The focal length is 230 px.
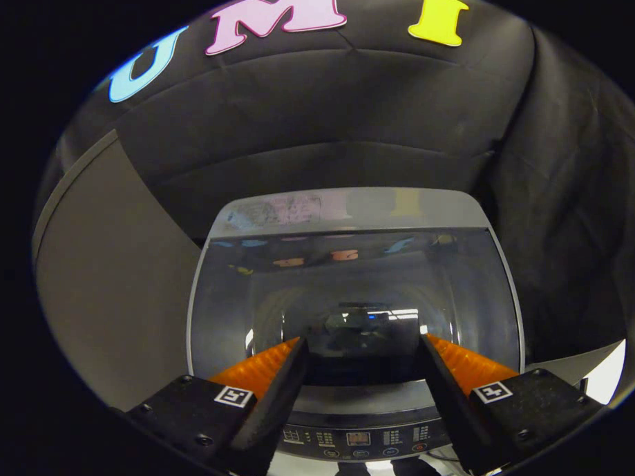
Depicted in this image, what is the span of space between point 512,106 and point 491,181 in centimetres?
35.7

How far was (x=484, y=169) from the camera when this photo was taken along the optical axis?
0.653 metres

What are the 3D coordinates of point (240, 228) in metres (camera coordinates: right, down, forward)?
(-0.104, -0.016, 0.295)

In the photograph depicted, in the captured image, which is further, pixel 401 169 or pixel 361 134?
pixel 401 169

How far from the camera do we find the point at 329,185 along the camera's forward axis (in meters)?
0.755

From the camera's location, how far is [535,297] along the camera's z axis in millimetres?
468

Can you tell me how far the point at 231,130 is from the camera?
0.555 meters

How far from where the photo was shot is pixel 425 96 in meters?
0.456

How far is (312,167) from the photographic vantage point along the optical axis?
0.690 meters

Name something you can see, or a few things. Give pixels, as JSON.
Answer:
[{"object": "tall grey panel", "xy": [116, 284]}, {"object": "top-loading washing machine", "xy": [350, 208]}, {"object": "control panel", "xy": [358, 439]}]

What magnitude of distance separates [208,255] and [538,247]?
850 mm

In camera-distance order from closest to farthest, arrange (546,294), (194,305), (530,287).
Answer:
(194,305)
(546,294)
(530,287)

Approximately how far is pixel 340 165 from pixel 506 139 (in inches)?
23.33

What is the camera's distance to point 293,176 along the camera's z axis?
2.348ft

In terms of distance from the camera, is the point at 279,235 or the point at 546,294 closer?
the point at 279,235

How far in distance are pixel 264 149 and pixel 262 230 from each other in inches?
17.99

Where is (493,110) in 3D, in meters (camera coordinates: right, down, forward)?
(0.516, -0.488, 0.438)

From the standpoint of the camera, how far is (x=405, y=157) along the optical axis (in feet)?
2.133
